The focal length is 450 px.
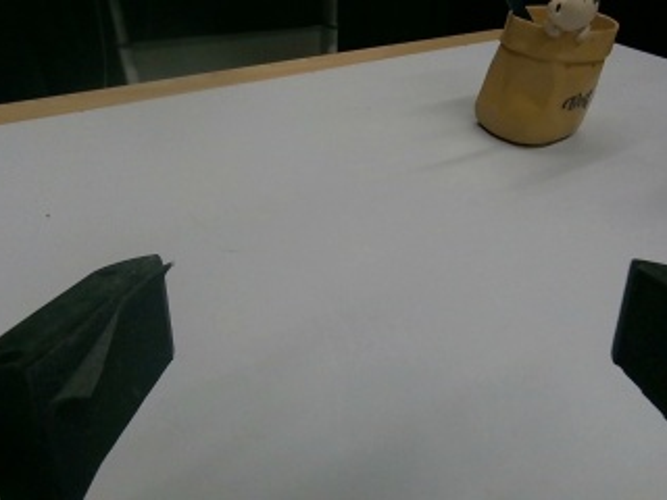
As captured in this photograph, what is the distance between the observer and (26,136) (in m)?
0.315

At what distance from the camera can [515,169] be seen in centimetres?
29.9

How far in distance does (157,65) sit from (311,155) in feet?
4.901

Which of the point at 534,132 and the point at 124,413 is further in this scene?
the point at 534,132

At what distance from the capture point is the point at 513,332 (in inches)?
7.54

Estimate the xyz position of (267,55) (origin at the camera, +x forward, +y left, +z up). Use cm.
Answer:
(166.1, 23.9, 71.4)

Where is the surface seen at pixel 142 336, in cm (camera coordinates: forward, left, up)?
(7.6, 3.2, -1.4)

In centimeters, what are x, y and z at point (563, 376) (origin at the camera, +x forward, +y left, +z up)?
(17.5, -9.1, -5.0)

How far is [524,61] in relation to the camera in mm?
294

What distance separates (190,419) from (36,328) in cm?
10.6

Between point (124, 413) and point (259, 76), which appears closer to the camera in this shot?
point (124, 413)

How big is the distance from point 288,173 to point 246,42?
59.97 inches

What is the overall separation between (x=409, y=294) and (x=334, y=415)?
2.76 inches

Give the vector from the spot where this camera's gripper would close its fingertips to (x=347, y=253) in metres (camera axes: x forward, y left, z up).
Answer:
(0.116, 0.006, 0.006)

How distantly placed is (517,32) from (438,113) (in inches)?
3.51

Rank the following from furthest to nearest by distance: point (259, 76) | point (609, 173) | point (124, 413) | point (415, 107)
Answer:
point (259, 76) > point (415, 107) > point (609, 173) > point (124, 413)

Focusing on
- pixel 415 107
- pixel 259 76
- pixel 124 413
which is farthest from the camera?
pixel 259 76

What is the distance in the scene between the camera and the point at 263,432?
0.155 metres

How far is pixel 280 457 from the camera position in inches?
5.84

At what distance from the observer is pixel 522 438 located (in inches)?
6.09

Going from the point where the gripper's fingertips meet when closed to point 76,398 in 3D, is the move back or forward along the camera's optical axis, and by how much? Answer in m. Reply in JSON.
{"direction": "back", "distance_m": 0.052}

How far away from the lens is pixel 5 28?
4.436 feet

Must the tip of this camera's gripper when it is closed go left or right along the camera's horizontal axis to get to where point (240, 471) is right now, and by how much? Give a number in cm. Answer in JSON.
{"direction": "left", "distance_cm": 4.2}

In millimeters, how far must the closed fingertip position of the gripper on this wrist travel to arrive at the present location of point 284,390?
77

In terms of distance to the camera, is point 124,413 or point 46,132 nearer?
point 124,413

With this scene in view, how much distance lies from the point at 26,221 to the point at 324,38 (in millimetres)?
1627

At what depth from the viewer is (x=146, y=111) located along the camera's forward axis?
0.353 metres
